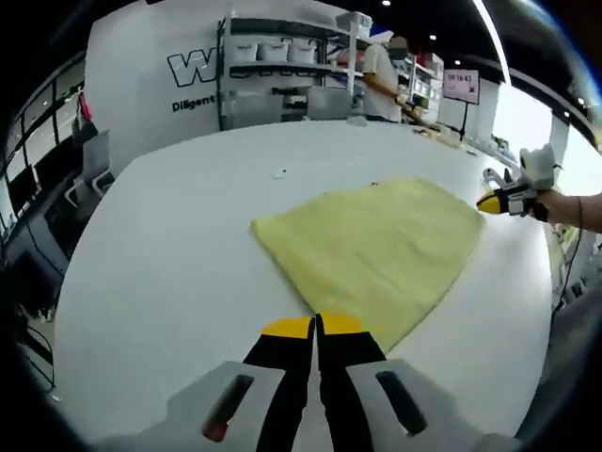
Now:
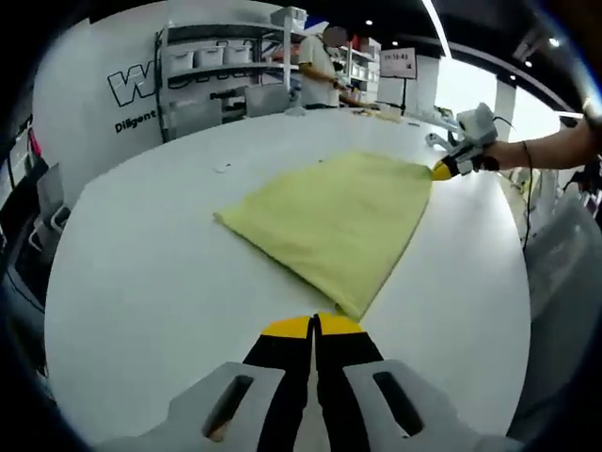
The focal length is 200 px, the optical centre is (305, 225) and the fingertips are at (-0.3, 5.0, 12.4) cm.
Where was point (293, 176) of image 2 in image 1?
[342, 196]
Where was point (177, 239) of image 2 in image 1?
[207, 242]
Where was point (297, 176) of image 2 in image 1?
[349, 197]
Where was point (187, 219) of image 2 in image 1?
[223, 223]
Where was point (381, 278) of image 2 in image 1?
[411, 323]
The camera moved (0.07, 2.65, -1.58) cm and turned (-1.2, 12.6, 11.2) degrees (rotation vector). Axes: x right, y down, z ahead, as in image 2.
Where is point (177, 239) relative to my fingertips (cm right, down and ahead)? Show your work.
Same point in image 1: (207, 242)
Lens distortion: significant, but it mostly cancels in the depth
Corrected for the turn = (207, 242) rotated by (1.2, -12.6, -11.2) degrees = (151, 266)
Disparity in y = 266 - 239 = 27 px
Pixels from centre = 266 - 225 = 41 px
Depth = (focal length * move down - pixels from centre * move ahead) / disparity = (200 * 2.65 - 41 * (-1.58)) / 27 = (530 - (-64.78)) / 27 = 594.78 / 27 = 22.0 cm
Right of the camera ≈ -16.7 cm
Down from the camera ≈ 1.8 cm
Offset = (right, down, depth) - fingertips = (-16.7, 1.8, 22.0) - (-0.3, 5.0, 12.4) = (-16.4, -3.2, 9.6) cm
Between the fingers? no
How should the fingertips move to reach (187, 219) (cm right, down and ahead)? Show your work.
Same point in image 1: (223, 223)
Lens distortion: significant, but it mostly cancels in the depth
Corrected for the turn = (223, 223) rotated by (1.2, -12.6, -11.2) degrees = (167, 241)
Disparity in y = 241 - 219 = 22 px
Pixels from centre = 241 - 225 = 16 px
Depth = (focal length * move down - pixels from centre * move ahead) / disparity = (200 * 2.65 - 16 * (-1.58)) / 22 = (530 - (-25.28)) / 22 = 555.28 / 22 = 25.2 cm
Right of the camera ≈ -17.0 cm
Down from the camera ≈ -0.8 cm
Offset = (right, down, depth) - fingertips = (-17.0, -0.8, 25.2) - (-0.3, 5.0, 12.4) = (-16.7, -5.8, 12.8) cm
Between the fingers? no
